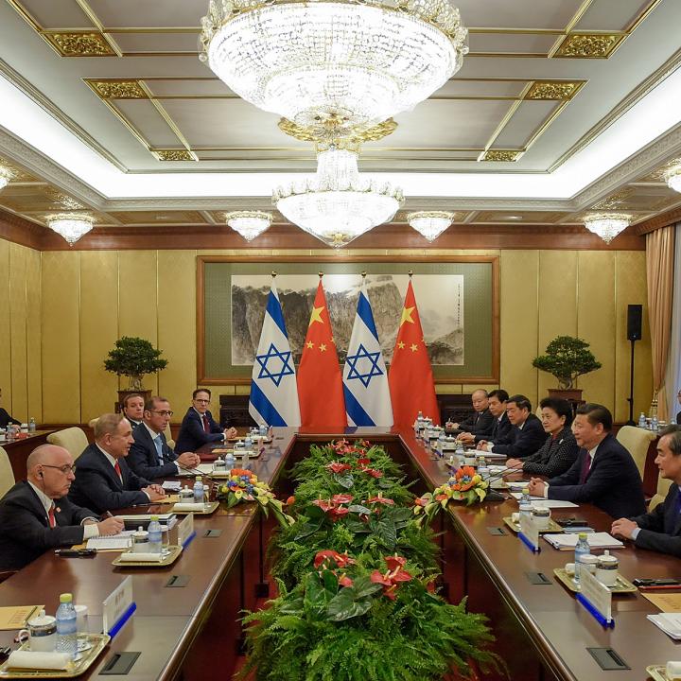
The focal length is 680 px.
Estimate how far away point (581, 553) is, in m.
2.548
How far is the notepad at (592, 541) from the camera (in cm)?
295.9
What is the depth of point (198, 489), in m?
3.723
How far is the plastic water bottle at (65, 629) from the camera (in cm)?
185.4
